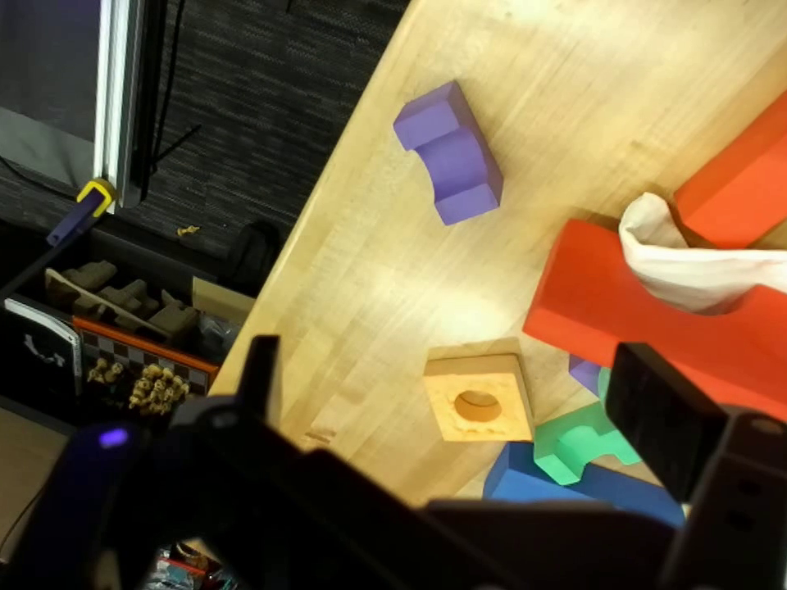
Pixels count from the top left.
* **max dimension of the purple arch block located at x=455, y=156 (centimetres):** 8
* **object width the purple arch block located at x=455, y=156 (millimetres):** 40
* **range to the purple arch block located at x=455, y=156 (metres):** 0.38
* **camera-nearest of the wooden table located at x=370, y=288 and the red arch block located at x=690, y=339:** red arch block
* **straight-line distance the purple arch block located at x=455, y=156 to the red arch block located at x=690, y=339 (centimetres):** 18
